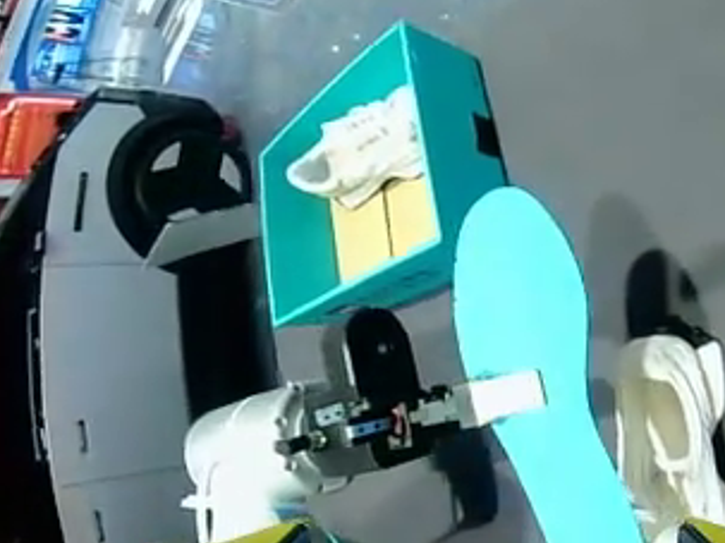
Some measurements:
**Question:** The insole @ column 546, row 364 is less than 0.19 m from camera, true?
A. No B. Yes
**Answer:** A

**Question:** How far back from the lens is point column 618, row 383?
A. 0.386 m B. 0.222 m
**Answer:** A

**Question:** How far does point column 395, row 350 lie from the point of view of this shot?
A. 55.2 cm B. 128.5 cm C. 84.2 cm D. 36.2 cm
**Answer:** D

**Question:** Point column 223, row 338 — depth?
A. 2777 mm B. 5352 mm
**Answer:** A

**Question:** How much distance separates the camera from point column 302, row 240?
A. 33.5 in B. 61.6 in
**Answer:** A

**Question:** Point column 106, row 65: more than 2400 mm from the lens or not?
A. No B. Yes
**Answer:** B

